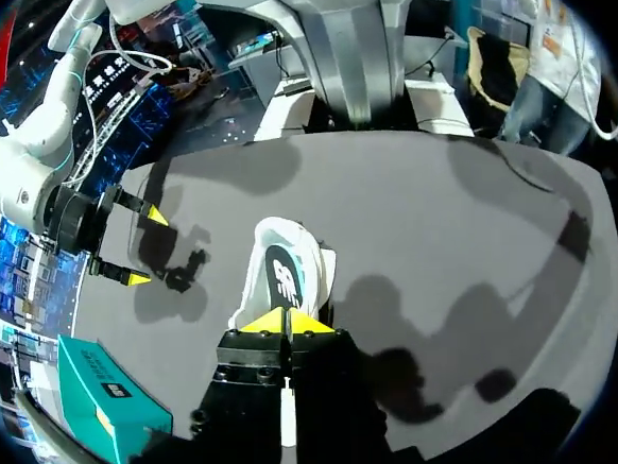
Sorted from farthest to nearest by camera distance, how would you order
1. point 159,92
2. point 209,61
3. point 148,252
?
point 209,61 > point 159,92 > point 148,252

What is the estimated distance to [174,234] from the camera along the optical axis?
1.408 ft

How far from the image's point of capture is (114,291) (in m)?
0.424

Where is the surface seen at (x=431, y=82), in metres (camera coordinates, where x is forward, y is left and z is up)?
(0.710, -0.548, 0.645)

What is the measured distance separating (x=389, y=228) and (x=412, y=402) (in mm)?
250

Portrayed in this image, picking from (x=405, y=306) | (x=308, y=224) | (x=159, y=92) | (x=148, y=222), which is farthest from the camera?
(x=159, y=92)

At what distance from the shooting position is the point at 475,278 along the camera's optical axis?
0.805ft

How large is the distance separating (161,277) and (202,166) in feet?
0.933

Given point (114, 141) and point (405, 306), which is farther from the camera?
point (114, 141)

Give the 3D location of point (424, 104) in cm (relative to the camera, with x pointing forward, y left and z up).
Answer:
(66.8, -44.3, 47.5)

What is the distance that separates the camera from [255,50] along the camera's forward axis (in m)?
0.874

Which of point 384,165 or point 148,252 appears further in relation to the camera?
point 148,252

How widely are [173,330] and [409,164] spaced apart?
518 millimetres

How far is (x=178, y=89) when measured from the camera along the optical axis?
2407mm

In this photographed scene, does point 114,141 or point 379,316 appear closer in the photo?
point 379,316

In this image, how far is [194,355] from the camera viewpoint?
0.307 meters

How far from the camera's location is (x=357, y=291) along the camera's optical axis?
0.290m

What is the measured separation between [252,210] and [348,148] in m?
0.211

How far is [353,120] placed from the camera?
0.694 m

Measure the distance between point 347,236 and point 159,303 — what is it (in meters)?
0.387

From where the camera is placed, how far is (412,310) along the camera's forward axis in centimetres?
25.8

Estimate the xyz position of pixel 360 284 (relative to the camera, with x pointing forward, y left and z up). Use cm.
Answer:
(29.3, -7.0, -7.0)

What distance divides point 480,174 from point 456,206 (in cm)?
9.3
